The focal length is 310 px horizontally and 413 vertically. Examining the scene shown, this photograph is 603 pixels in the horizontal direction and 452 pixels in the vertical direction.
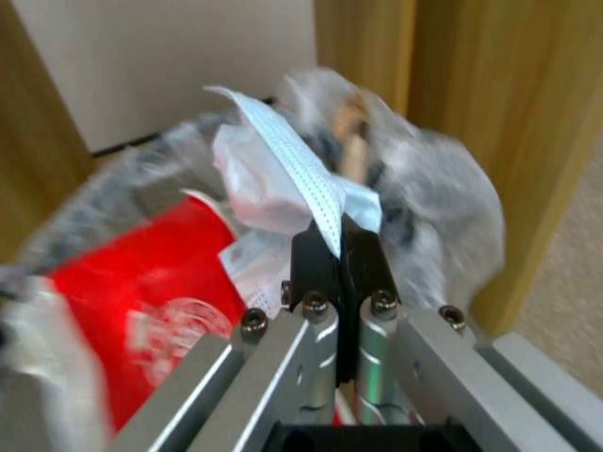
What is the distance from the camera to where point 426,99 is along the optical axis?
0.502m

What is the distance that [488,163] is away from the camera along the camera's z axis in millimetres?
406

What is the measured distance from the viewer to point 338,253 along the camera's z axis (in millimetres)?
120

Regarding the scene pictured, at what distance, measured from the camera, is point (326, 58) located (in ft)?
2.147

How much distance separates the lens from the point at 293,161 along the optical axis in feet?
0.439
